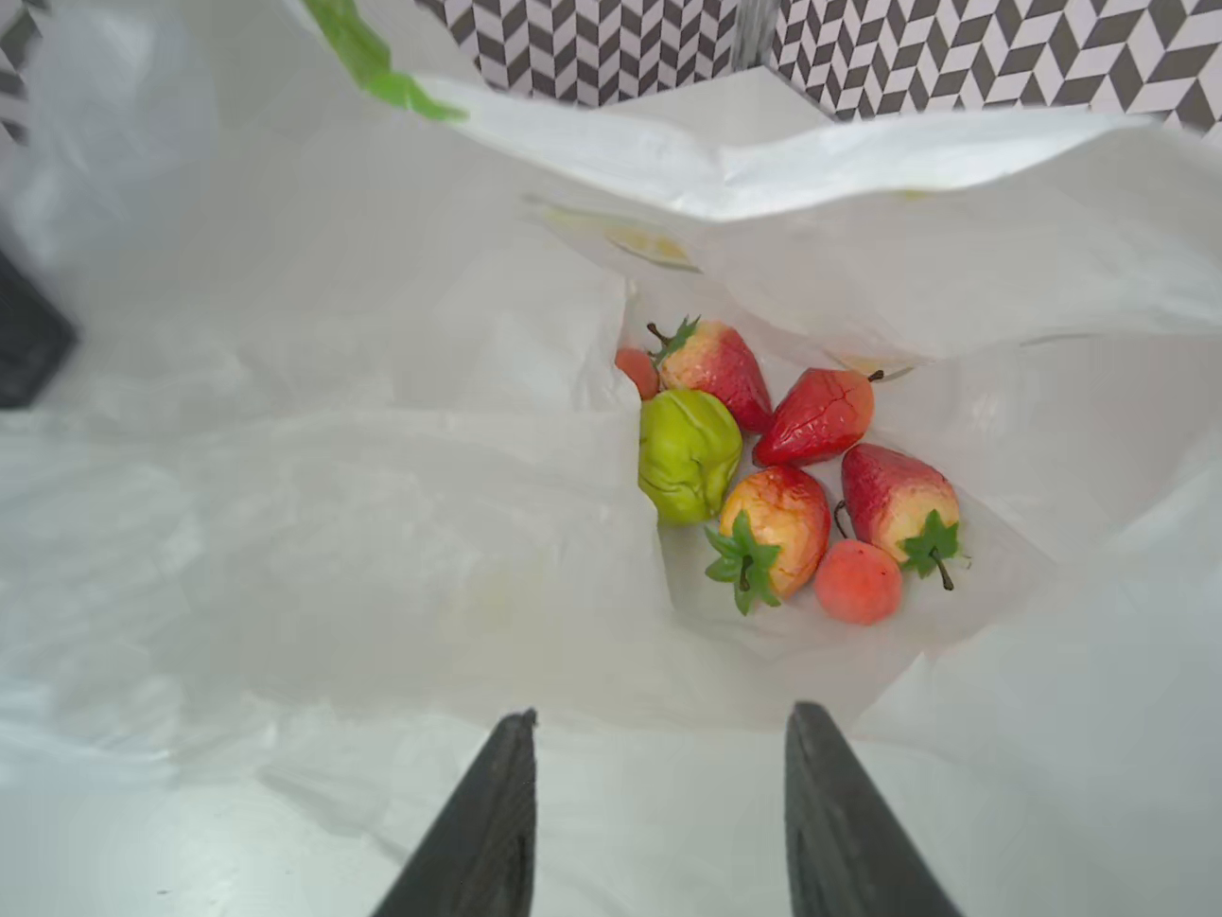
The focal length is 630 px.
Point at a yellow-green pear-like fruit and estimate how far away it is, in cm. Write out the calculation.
Location: (688, 454)
Endpoints: (688, 525), (693, 389)
Size in the image = √((693 - 688)² + (525 - 389)²) = 136 px
Physical size ≈ 6.9 cm
Distance from the camera = focal length · physical size / size in the image = 630 · 6.9 / 136 = 32.0 cm
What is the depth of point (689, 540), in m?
0.342
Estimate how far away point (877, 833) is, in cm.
6.6
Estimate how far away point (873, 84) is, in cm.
61.5
